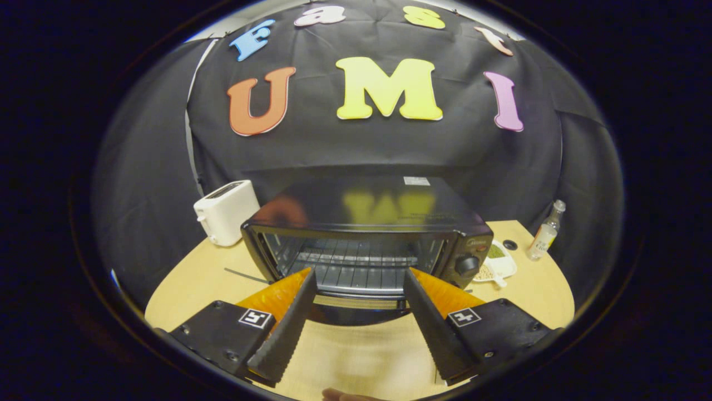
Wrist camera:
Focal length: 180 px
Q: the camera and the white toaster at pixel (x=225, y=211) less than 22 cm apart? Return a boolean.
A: False
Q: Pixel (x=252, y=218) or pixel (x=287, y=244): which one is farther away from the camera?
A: Pixel (x=287, y=244)
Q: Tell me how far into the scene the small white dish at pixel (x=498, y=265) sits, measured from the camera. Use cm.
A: ~30.6 cm
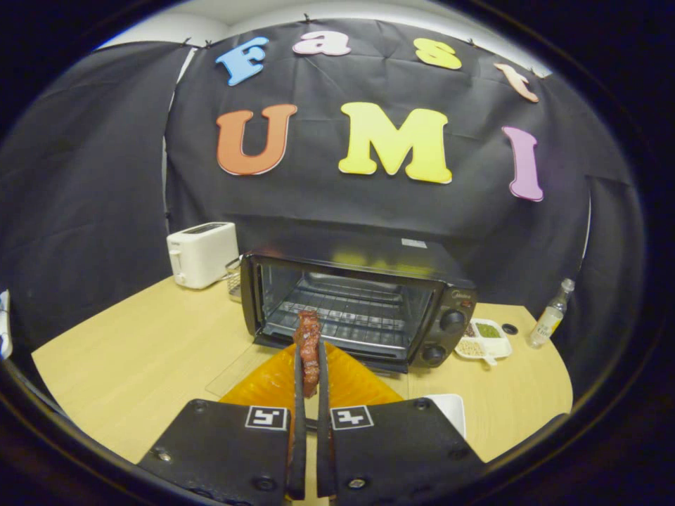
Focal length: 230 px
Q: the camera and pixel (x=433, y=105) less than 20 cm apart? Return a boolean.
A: False
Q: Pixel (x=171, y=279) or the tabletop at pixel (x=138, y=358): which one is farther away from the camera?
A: Pixel (x=171, y=279)
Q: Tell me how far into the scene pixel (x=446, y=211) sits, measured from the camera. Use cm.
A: ~62.9 cm
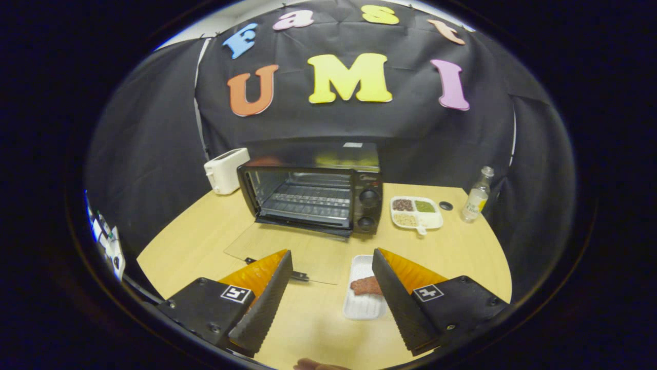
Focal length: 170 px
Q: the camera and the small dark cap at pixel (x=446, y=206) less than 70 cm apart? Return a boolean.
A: True
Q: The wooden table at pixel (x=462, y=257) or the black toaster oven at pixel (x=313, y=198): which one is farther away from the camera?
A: The black toaster oven
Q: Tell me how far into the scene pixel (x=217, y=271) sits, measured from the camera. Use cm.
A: ~27.5 cm
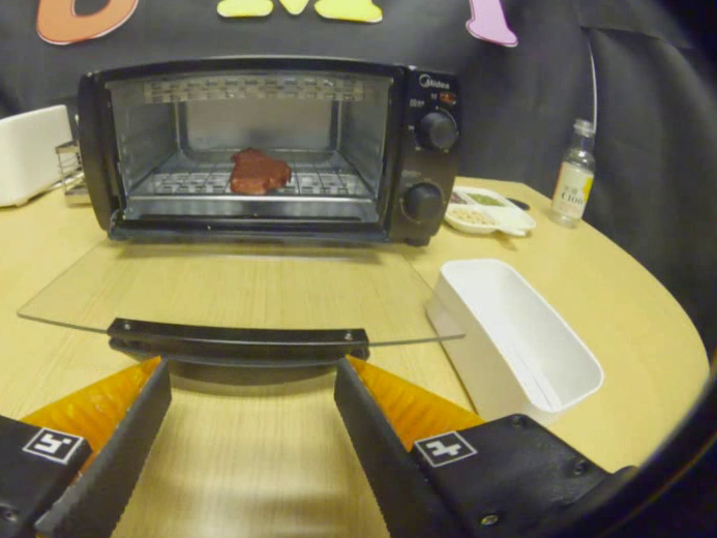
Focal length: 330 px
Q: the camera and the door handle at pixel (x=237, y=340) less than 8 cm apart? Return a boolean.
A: False
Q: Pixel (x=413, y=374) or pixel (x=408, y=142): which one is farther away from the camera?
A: Pixel (x=408, y=142)
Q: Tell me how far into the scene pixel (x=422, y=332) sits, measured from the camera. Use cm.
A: ~24.6 cm
